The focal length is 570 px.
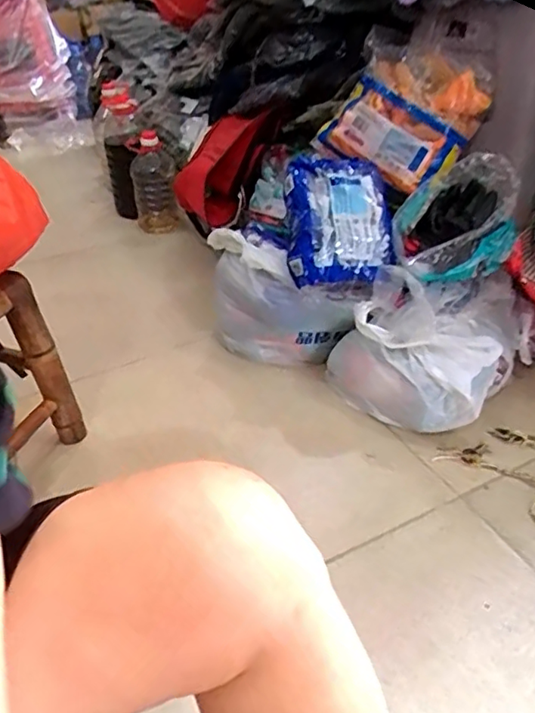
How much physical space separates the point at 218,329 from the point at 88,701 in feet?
3.029

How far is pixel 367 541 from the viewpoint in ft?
2.716

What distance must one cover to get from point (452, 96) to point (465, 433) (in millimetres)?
565

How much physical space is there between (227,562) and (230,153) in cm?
112.0

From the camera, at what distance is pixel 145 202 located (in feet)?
5.192

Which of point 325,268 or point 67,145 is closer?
point 325,268

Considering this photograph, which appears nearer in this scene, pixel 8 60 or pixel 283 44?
pixel 283 44

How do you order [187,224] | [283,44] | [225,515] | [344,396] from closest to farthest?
[225,515], [344,396], [283,44], [187,224]

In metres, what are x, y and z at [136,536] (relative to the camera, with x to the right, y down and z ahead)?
(-0.078, 0.107, 0.342)

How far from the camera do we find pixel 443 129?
948 millimetres

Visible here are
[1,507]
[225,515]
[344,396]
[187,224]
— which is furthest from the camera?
[187,224]

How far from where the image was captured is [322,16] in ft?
3.870

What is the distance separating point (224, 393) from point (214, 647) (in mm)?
768

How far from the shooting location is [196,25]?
5.618 feet

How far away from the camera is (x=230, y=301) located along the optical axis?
1133 millimetres

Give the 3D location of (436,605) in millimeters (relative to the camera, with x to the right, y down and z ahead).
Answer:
(218, 321, 740)

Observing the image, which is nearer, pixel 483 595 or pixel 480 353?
pixel 483 595

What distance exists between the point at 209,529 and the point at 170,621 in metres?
0.056

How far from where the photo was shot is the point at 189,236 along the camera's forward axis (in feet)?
5.383

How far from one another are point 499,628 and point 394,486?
25.4 centimetres

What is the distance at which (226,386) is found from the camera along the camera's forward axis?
1.118 m

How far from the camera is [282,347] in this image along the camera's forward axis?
1.154 m

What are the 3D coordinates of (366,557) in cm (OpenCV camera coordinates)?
(13.7, 28.0, 80.0)
